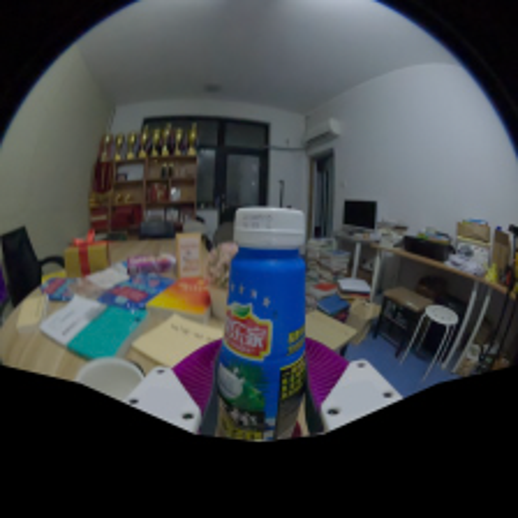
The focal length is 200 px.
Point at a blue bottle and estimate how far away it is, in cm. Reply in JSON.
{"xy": [267, 313], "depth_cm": 8.5}
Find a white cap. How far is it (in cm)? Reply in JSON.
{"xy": [269, 227], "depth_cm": 8.6}
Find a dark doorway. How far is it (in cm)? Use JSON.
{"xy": [243, 174], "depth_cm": 330.2}
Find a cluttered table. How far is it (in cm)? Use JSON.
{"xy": [128, 324], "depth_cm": 31.0}
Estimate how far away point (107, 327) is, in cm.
28.4
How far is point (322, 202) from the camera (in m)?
3.480
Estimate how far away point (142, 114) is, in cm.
232.7
